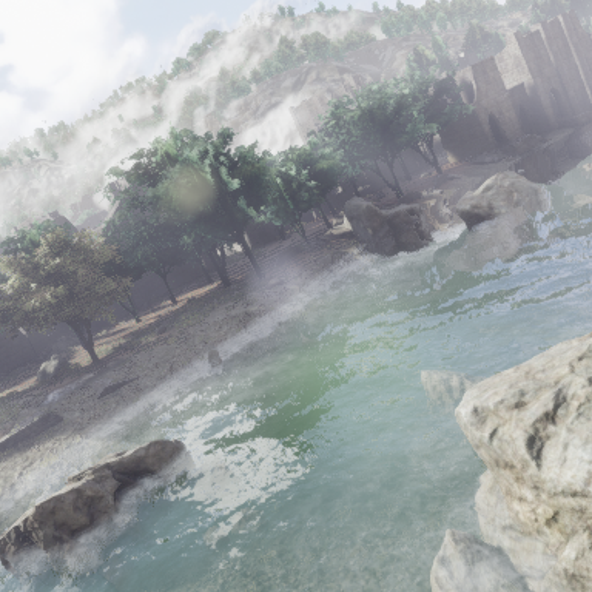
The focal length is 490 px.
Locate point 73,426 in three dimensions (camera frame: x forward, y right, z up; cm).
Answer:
(2255, -1035, -594)

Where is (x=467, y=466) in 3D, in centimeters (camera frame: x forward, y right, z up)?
(1408, 426, -423)

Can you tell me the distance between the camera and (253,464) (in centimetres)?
1735

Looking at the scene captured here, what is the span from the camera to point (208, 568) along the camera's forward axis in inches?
522

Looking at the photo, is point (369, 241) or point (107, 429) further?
point (369, 241)

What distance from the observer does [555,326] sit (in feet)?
65.5

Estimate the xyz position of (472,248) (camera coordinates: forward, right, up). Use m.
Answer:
(29.30, 9.72, 2.84)

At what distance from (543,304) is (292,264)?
20036 mm

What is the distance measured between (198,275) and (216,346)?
25282 mm

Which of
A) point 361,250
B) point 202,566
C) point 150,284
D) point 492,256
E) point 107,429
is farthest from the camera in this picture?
point 150,284

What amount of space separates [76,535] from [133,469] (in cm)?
233

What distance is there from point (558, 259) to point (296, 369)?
556 inches

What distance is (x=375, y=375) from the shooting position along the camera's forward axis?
20.7 meters

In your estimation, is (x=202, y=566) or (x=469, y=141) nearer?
(x=202, y=566)

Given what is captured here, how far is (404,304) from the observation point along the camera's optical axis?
27213 mm

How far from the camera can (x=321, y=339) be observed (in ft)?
83.9

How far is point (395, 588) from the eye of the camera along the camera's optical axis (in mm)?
11465

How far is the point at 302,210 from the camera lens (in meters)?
41.5

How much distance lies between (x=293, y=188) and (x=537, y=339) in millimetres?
26164

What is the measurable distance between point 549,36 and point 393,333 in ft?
189

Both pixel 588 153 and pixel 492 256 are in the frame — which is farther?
pixel 588 153

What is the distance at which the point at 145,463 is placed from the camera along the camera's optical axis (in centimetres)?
1597

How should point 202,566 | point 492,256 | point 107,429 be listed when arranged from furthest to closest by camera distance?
point 492,256 → point 107,429 → point 202,566
